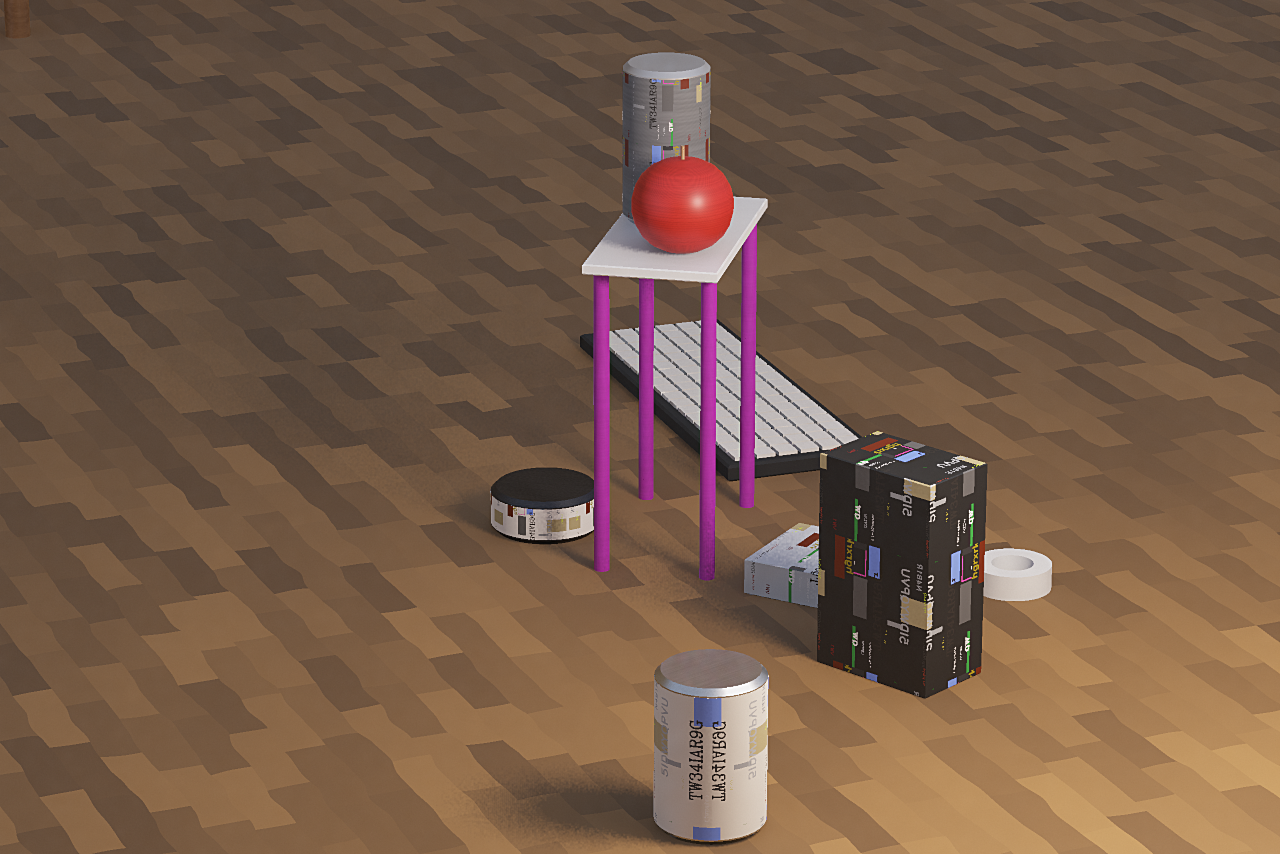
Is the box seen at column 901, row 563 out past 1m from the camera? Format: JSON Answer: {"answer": true}
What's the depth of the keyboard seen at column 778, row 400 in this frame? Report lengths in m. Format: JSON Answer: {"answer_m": 3.52}
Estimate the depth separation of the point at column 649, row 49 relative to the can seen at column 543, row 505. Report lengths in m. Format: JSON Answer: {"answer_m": 1.44}
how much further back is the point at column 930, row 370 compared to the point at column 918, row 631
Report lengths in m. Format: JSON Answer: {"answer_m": 0.69}
